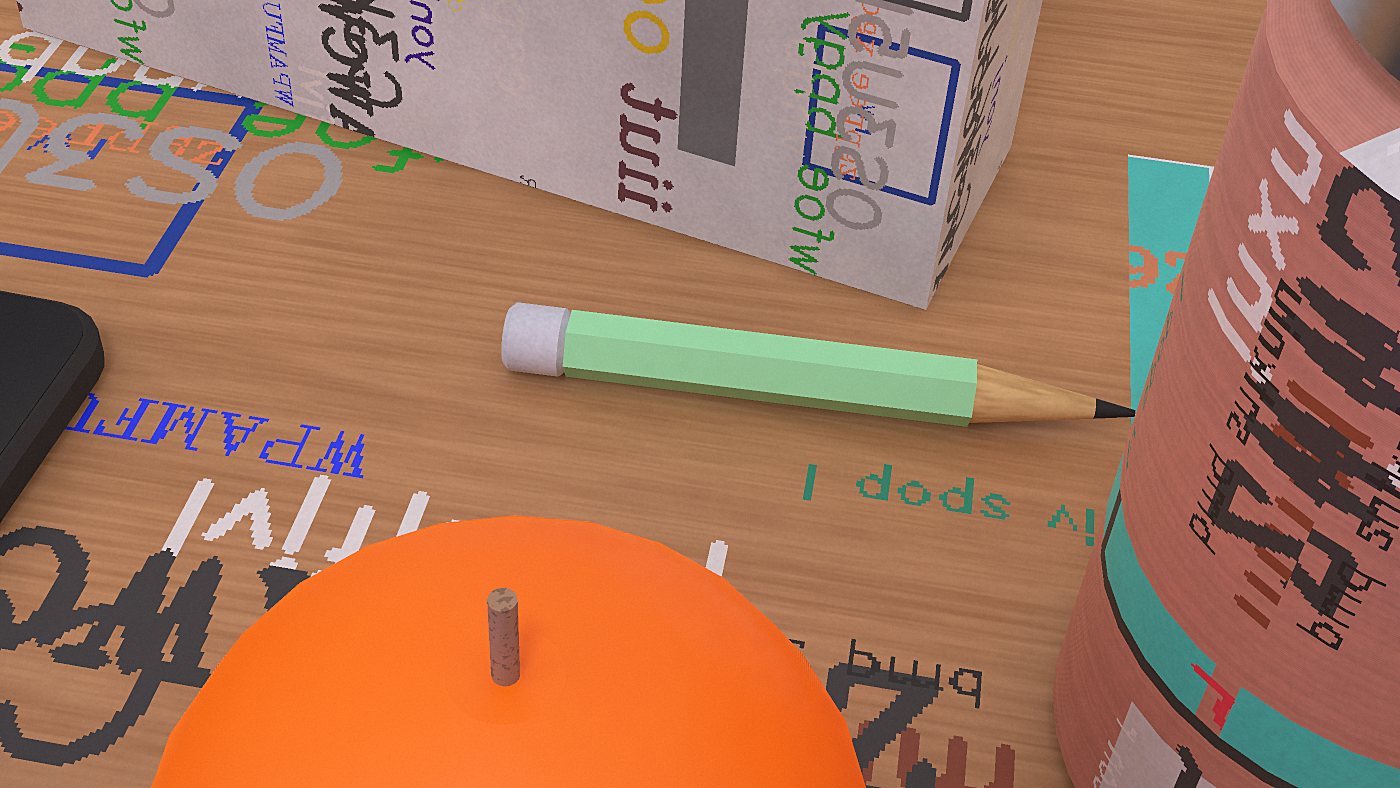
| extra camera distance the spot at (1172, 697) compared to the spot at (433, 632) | 3.6 cm |
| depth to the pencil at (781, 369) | 26.4 cm |
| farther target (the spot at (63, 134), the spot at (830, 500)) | the spot at (63, 134) |
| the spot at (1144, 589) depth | 18.9 cm |
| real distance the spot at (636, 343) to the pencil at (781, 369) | 2.3 cm |
